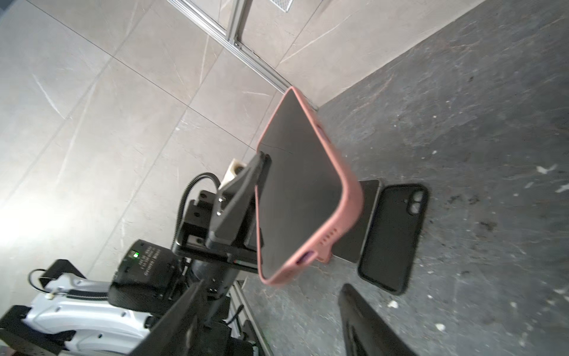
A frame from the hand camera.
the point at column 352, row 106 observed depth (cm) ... 59.1
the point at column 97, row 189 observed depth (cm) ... 60.3
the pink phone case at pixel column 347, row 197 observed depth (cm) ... 7.4
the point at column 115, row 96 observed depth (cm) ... 63.1
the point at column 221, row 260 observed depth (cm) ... 18.6
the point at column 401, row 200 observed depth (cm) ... 31.3
